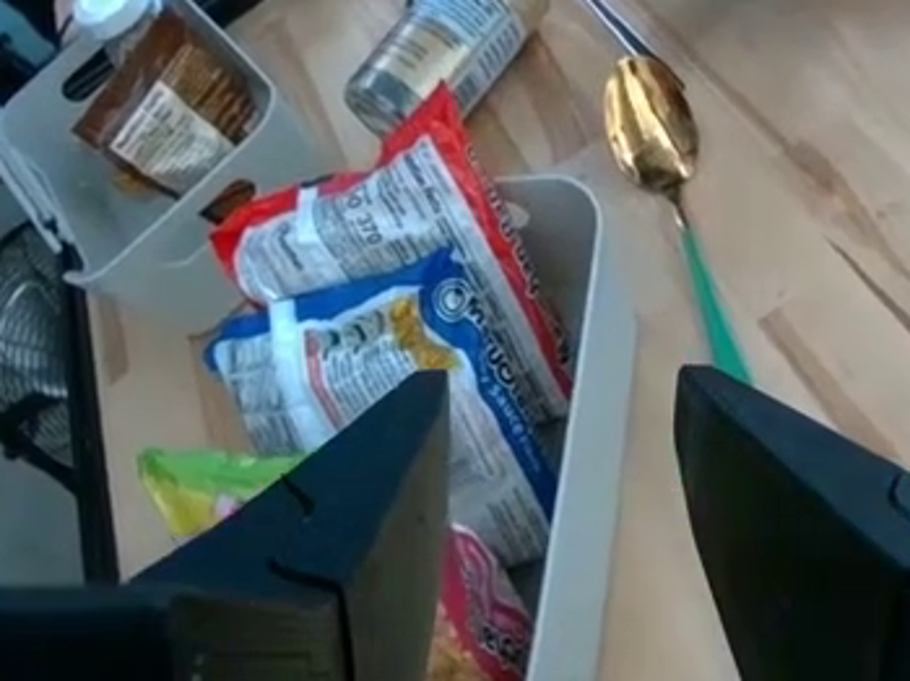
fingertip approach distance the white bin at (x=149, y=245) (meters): 0.282
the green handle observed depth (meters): 0.348
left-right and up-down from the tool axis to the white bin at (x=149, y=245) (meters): left 0.176 and down 0.074
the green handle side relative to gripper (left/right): right
